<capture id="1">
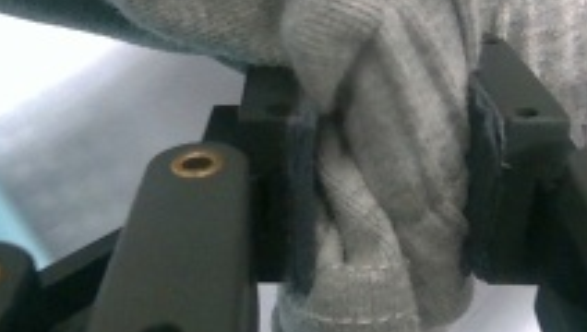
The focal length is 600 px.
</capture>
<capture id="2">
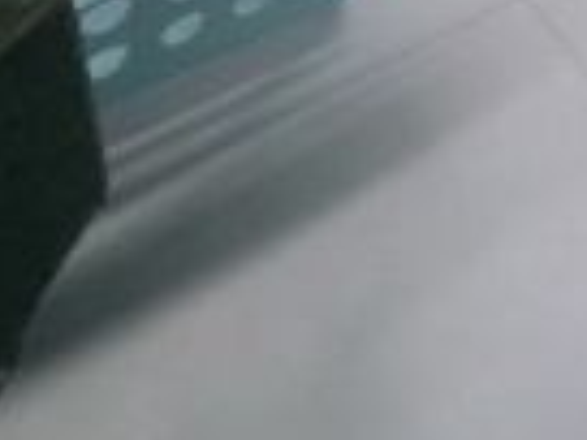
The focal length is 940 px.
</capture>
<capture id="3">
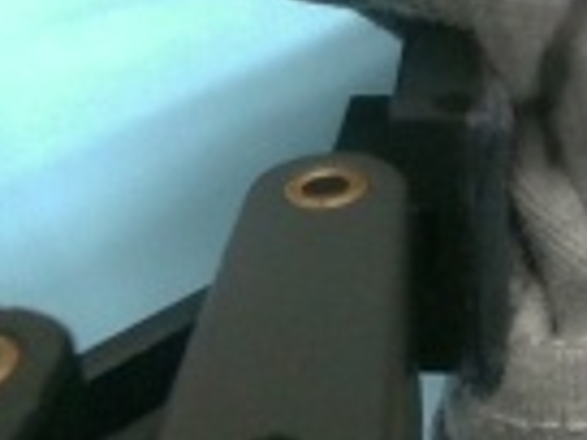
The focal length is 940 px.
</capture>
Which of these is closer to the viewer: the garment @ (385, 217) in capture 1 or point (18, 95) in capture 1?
the garment @ (385, 217) in capture 1
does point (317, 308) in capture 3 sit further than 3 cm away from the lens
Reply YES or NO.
YES
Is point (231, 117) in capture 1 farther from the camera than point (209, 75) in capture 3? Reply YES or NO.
NO
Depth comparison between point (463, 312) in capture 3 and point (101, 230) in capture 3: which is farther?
point (101, 230) in capture 3
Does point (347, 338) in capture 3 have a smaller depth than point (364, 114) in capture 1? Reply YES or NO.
YES
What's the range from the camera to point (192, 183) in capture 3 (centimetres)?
29.6 cm
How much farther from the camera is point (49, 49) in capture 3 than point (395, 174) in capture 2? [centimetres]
12.4 cm
